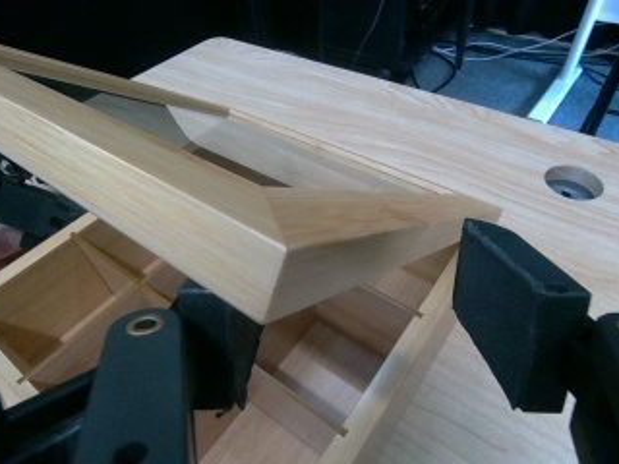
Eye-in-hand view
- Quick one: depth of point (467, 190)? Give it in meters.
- About 0.378 meters.
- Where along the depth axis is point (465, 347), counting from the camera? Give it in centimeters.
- 27.7 centimeters.
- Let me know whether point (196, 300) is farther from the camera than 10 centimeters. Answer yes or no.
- No.
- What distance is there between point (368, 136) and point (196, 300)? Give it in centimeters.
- Somewhere around 39.9 centimeters.
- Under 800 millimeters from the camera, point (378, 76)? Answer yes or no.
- No.
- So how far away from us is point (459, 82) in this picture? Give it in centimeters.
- 159.5 centimeters or so.
